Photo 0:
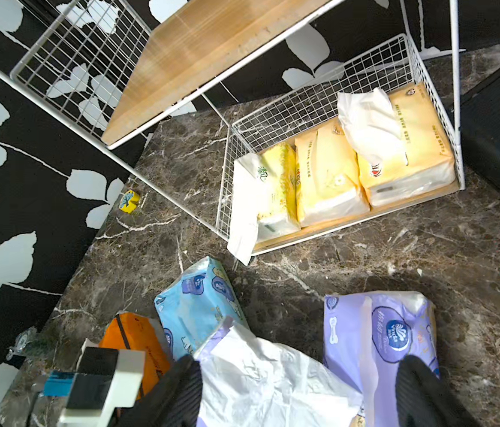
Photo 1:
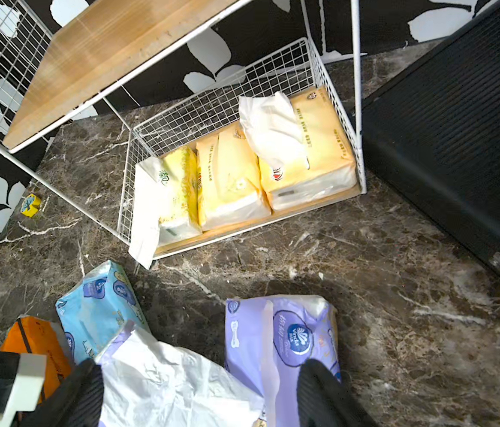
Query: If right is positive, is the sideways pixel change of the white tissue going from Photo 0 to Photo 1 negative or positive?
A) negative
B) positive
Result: A
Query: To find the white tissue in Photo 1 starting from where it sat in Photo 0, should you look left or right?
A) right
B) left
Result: B
